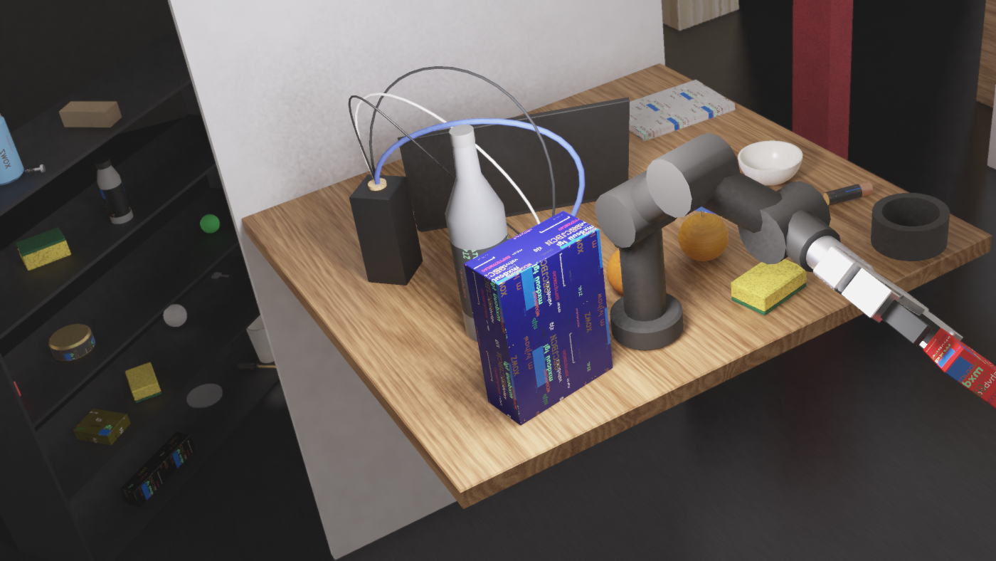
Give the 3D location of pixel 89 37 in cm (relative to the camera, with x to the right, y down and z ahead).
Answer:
(-137.0, -81.4, 407.2)

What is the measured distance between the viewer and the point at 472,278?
1.407 metres

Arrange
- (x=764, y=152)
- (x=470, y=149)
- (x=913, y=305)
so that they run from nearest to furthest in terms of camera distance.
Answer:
(x=913, y=305)
(x=470, y=149)
(x=764, y=152)

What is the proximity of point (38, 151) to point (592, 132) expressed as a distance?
1.153m

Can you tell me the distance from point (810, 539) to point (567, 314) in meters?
1.107

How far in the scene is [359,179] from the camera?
6.745ft

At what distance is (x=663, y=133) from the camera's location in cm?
204.5

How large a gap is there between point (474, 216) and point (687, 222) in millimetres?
345

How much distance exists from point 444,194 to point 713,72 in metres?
2.433

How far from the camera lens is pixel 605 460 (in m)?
2.576

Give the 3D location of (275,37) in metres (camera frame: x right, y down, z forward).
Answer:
(-0.346, -0.378, 1.889)

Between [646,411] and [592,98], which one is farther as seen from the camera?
[592,98]

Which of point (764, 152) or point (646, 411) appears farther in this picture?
point (764, 152)

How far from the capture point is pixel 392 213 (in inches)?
66.93

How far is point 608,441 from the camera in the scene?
2.626 metres

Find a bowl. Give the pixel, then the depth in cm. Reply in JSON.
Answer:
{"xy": [770, 161], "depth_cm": 190.4}

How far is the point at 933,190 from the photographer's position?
328.0 cm

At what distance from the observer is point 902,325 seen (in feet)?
3.859
